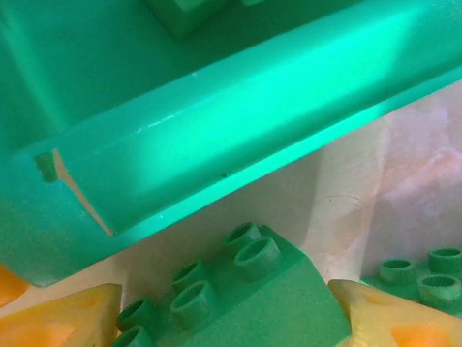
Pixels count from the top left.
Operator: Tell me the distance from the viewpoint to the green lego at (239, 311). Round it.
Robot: 0.07 m.
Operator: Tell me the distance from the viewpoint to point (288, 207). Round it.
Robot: 0.11 m.
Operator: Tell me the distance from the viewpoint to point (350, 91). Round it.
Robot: 0.07 m.
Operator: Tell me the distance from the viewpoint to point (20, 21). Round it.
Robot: 0.09 m.
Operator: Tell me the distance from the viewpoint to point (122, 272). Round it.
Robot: 0.10 m.
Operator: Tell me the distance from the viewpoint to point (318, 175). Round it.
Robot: 0.11 m.
